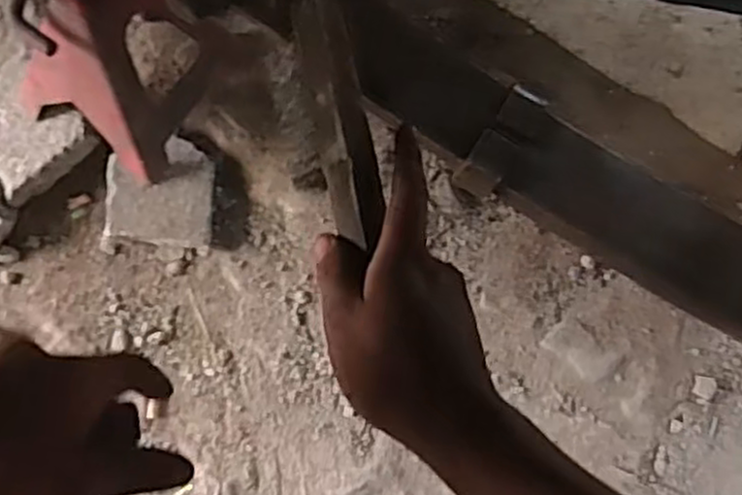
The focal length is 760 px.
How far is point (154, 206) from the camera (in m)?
0.747
